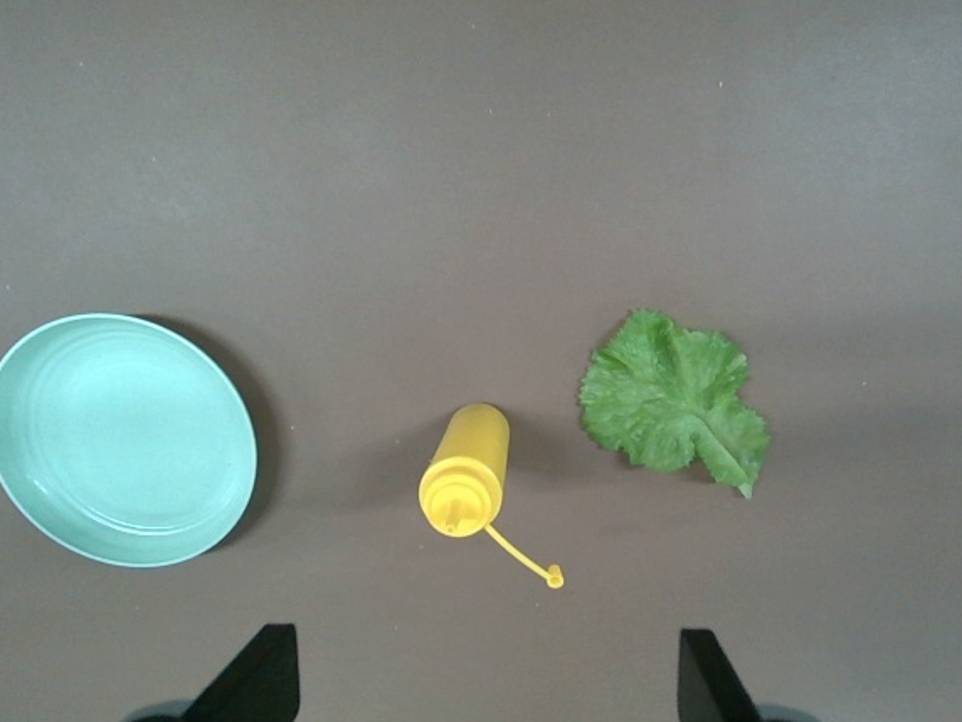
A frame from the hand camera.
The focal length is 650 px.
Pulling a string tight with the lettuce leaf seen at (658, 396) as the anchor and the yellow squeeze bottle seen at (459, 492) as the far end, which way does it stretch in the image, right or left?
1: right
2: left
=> 2: left
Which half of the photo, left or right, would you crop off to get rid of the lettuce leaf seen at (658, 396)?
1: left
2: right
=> 2: right
